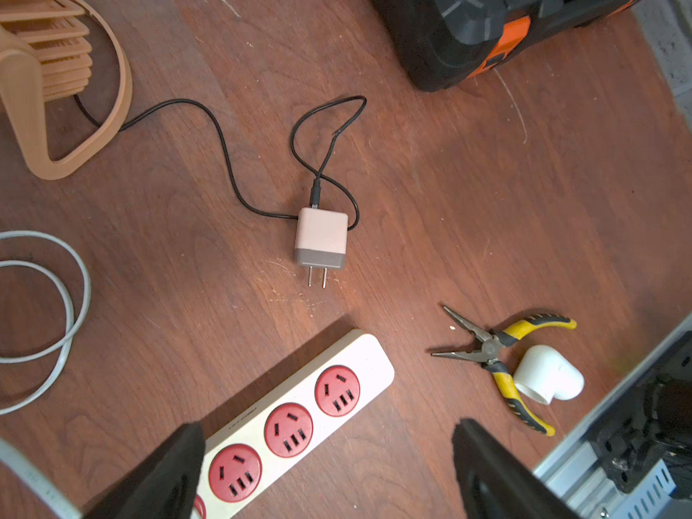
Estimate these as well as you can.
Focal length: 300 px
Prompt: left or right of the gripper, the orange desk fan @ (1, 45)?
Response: Left.

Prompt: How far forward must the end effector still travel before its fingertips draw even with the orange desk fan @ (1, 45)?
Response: I'd say 11.1 cm.

